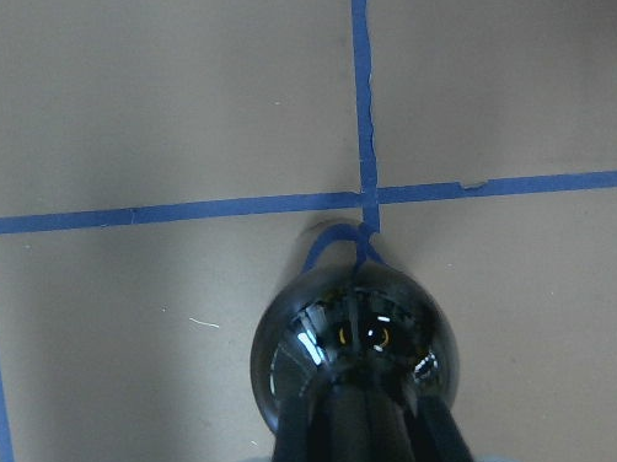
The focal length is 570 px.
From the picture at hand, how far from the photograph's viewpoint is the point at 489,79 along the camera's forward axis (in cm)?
33.2

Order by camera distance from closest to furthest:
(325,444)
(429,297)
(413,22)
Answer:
1. (325,444)
2. (429,297)
3. (413,22)

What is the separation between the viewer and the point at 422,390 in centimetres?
17.7

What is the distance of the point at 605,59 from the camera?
12.95 inches

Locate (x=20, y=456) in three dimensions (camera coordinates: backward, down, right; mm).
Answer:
(-370, 144, -184)

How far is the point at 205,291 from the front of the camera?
1.157 ft

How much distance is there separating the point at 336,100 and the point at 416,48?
0.182 feet

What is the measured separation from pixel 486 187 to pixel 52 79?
26.5cm

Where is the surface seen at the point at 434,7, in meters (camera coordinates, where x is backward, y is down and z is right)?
(-0.326, -0.130, 0.073)

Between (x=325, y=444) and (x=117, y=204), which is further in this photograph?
(x=117, y=204)

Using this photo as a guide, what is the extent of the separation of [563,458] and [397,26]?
11.54 inches

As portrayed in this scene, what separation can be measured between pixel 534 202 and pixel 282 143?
0.515 feet

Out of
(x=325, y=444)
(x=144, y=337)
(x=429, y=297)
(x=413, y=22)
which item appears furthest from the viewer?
(x=144, y=337)

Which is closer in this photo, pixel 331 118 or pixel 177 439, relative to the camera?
pixel 331 118

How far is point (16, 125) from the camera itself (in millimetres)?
339

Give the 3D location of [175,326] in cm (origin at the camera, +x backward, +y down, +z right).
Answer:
(-35.6, 5.9, -8.3)

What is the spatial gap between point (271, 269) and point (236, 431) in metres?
0.108

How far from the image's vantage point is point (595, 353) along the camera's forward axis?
0.356 m

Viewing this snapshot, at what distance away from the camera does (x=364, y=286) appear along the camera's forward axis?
0.613ft

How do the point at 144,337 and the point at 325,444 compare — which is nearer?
the point at 325,444

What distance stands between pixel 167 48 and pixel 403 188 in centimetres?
16.2

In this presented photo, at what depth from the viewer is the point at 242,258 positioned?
34.9 cm

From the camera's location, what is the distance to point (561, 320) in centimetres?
35.3
